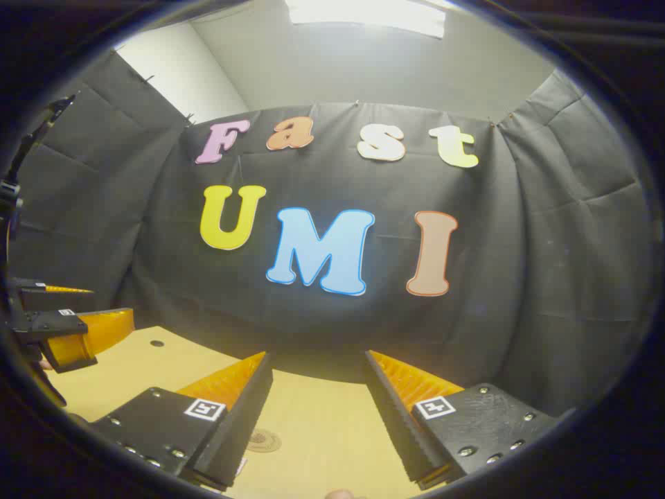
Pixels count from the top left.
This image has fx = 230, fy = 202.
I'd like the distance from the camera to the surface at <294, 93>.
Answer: Roughly 168.5 centimeters
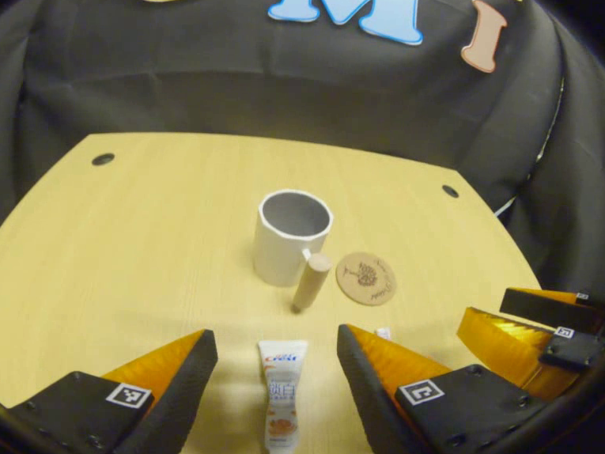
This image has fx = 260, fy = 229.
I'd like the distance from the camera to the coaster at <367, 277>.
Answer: Roughly 35.0 centimeters
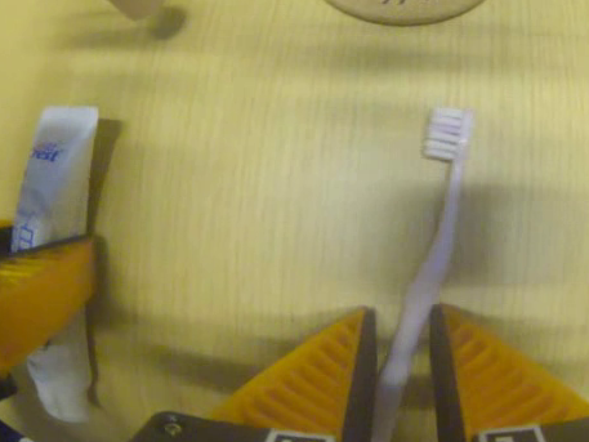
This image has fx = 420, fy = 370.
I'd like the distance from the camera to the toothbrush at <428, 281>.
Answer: Roughly 12.6 centimeters
